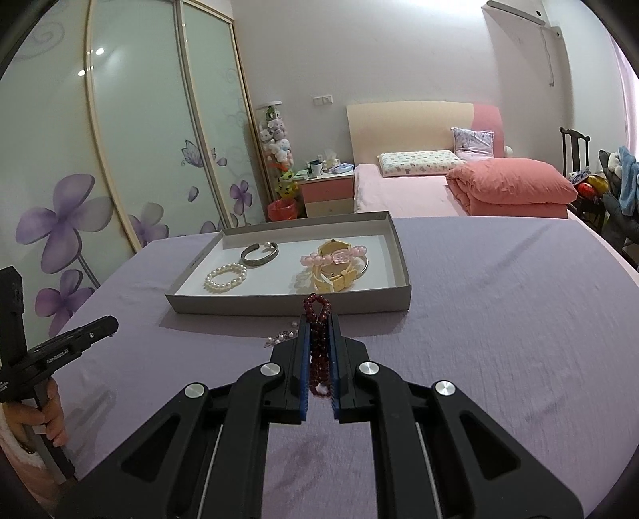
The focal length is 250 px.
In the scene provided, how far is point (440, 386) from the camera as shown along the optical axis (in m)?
0.061

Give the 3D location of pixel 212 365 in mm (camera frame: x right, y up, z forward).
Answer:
(-116, -116, 233)

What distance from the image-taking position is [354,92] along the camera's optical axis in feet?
5.835

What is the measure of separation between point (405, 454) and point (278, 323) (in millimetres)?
248

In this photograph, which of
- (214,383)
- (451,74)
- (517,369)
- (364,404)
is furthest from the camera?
(451,74)

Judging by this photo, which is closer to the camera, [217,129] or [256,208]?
[217,129]

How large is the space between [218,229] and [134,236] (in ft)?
2.526

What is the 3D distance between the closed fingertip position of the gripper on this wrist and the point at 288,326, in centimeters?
14.9

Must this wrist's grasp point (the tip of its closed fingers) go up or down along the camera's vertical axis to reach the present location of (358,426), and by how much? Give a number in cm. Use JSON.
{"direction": "down", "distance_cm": 9.5}

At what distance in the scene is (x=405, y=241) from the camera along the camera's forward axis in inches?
14.96

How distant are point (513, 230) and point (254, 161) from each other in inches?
85.52

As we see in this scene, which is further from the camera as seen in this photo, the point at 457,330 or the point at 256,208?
the point at 256,208

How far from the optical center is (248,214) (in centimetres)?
197.3

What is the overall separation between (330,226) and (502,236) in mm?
312

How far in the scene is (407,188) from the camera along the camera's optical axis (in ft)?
4.715

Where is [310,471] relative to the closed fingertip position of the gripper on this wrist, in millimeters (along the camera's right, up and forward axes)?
(-7, -120, 3)

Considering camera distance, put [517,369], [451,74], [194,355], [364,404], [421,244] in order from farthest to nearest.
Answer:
[451,74], [421,244], [194,355], [517,369], [364,404]

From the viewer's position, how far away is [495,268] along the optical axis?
27.9cm

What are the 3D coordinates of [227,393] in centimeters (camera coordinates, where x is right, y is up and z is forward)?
(-3.0, -4.3, 6.8)

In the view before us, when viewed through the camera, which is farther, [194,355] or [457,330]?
[194,355]

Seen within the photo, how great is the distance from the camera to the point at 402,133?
185.1 cm

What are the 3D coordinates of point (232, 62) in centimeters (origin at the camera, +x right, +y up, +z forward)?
(-78.1, 177.3, 158.2)

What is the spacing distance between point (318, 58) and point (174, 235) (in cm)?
187.3

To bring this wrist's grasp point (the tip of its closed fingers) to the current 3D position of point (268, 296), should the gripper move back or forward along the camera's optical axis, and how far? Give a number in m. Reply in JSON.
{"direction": "forward", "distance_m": 0.136}

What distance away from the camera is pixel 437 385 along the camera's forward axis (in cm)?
6.1

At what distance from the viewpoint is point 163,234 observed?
1095 millimetres

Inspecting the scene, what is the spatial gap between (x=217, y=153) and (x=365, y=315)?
5.562 feet
